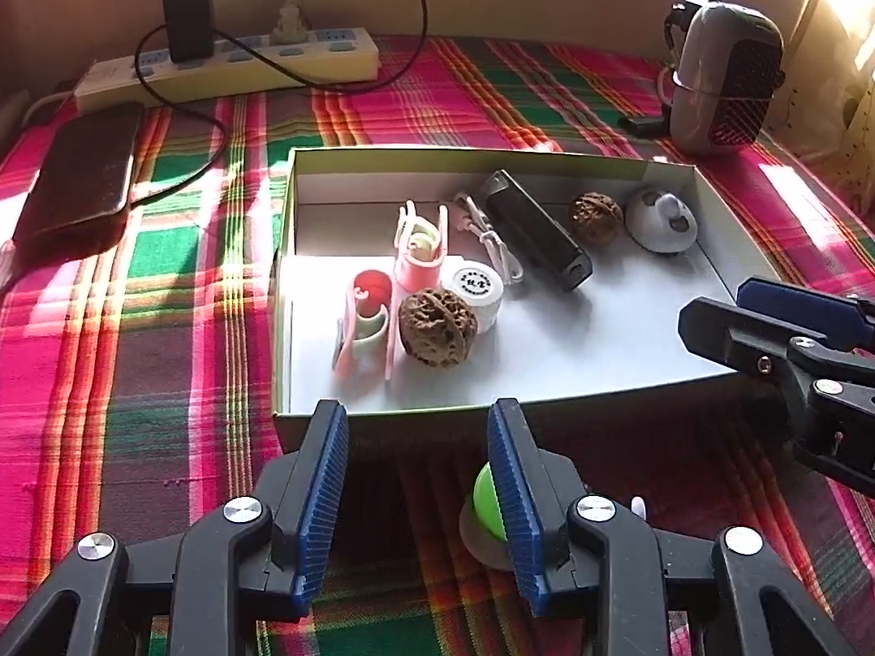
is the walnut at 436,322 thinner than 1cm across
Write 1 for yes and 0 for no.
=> 0
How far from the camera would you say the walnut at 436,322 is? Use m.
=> 0.179
